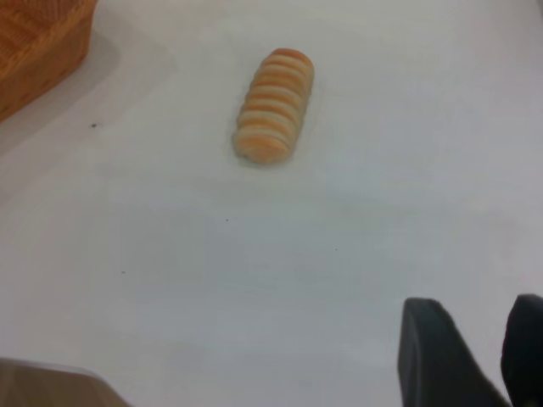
Prompt: In three-dimensional space, how far apart are the spot at pixel (x=454, y=223) and the spot at pixel (x=456, y=111)? No need to be exact. Spell it out.
Response: Six inches

Prompt: What is the Euclidean distance between the spot at pixel (x=218, y=336) and the spot at pixel (x=215, y=212)? No need to be exact. Spell it out.
Response: Five inches

Prompt: Looking at this photo, what's the depth of the spot at pixel (x=147, y=264)? No need to be exact. Spell it out.
Response: Eighteen inches

Prompt: What's the z-distance of the spot at pixel (x=215, y=212) from the camera? No need to be exact. Spell it out.
Response: Nineteen inches

Prompt: Which has the lower depth value, the spot at pixel (x=454, y=223) or the spot at pixel (x=218, y=336)?
Response: The spot at pixel (x=218, y=336)

